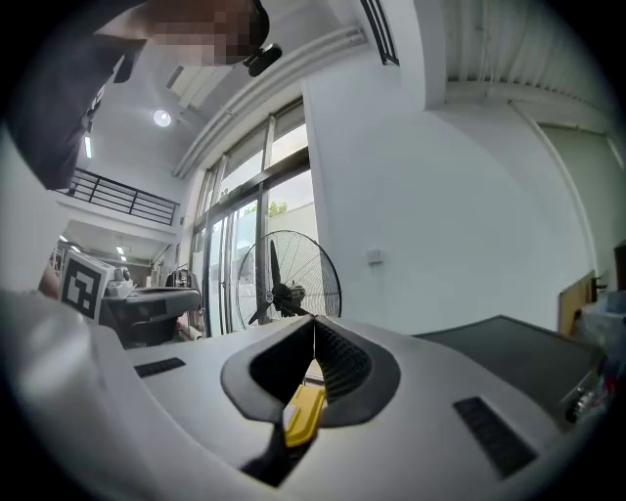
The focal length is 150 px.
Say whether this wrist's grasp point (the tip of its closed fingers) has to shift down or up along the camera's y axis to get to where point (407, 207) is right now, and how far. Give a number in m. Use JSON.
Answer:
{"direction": "up", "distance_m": 0.299}

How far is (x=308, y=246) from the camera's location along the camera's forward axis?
0.924 meters

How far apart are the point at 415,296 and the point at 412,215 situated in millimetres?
533

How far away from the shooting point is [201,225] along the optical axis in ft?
9.893

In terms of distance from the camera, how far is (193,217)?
10.592 feet

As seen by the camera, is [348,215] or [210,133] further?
[210,133]

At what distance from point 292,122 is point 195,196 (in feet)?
10.430

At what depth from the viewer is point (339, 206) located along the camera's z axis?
1146 millimetres

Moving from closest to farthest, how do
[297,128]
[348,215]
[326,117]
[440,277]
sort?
[440,277] < [348,215] < [326,117] < [297,128]

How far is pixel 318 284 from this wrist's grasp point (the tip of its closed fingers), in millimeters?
770

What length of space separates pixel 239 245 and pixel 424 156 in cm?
265.3

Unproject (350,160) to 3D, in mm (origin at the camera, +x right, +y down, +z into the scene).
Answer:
(295, -711, 1162)

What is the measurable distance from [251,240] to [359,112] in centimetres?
216.4

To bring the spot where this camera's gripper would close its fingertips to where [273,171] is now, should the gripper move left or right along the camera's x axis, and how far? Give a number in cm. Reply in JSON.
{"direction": "left", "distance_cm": 62.7}

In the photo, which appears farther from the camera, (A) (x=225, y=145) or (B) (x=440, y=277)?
(A) (x=225, y=145)

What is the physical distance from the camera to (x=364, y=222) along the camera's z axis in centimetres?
104.3

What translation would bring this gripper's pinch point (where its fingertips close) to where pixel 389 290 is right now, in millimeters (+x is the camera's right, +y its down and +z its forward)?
(487, 251, 782)

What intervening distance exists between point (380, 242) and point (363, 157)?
28.83 inches

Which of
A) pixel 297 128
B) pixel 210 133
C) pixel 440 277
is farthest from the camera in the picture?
pixel 210 133

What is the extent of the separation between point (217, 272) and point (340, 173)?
2.758 metres

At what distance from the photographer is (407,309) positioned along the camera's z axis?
811mm

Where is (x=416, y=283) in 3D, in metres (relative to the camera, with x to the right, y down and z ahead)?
(0.631, 0.251, 0.817)

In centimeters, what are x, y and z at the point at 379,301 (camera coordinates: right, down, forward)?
(41.7, 38.7, 90.5)

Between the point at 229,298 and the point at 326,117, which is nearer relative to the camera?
the point at 326,117

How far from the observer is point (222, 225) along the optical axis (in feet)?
8.696

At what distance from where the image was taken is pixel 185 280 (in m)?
2.203

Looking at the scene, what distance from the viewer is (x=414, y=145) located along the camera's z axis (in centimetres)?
91.8
